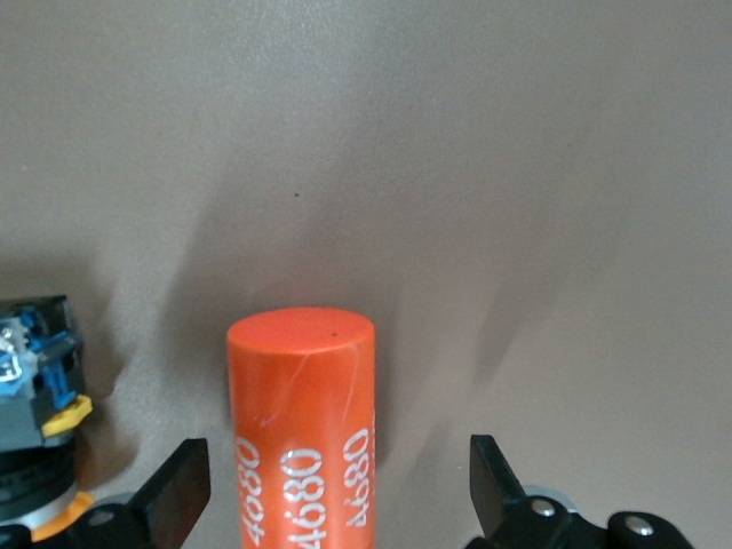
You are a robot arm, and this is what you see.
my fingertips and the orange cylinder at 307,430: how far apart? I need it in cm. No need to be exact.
Looks like 5 cm.

